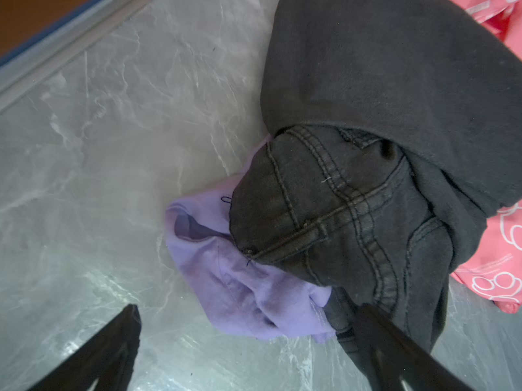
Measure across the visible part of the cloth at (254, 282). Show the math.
True size ~ 13.5 cm
Edges: (193, 194), (292, 337)
Size in pixels = sqrt((292 - 193)**2 + (337 - 194)**2) = 174 px
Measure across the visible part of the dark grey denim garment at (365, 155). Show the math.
True size ~ 23.4 cm
Edges: (262, 85), (480, 235)
Size in pixels = sqrt((480 - 262)**2 + (235 - 85)**2) = 265 px
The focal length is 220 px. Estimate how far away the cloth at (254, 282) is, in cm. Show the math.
Depth = focal length * true size / size in pixels = 220 * 13.5 / 174 = 17.1 cm
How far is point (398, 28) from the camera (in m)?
0.193
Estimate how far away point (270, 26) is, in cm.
27.4
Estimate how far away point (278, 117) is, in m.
0.192
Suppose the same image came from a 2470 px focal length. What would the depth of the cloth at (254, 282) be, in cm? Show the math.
Depth = focal length * true size / size in pixels = 2470 * 13.5 / 174 = 191.6 cm
